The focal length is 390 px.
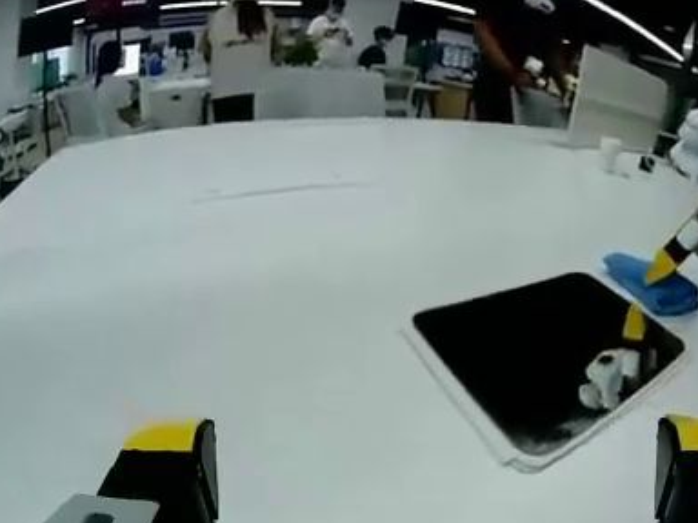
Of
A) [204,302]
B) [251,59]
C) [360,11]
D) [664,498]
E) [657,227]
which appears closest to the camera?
[664,498]

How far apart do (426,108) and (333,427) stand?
13.159 feet

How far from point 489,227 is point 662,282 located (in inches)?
9.93

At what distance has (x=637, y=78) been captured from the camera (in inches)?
42.73

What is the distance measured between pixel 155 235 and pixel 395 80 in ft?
10.283

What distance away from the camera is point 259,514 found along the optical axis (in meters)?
0.174

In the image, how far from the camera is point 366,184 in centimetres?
65.1

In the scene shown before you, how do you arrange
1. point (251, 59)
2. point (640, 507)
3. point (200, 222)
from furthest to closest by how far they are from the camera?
point (251, 59)
point (200, 222)
point (640, 507)

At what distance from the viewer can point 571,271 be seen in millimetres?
412

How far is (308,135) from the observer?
3.298ft

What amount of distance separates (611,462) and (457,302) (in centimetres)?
19.9

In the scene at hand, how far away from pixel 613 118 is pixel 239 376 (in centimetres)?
151.0

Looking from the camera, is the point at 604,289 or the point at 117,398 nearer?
the point at 117,398

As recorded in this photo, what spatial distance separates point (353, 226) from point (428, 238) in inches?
3.84

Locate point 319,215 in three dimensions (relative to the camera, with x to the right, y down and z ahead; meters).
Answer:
(-0.042, -0.063, 0.530)

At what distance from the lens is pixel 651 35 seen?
3.052 metres

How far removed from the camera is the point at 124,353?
0.904 ft

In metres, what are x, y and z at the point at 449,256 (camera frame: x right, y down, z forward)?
(0.116, -0.005, 0.433)

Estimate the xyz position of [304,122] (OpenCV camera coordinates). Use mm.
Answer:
(-156, -440, 1177)

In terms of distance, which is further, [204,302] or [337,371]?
[204,302]

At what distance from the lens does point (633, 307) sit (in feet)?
1.034

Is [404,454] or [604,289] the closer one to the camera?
[404,454]

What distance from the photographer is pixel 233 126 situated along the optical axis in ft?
3.681
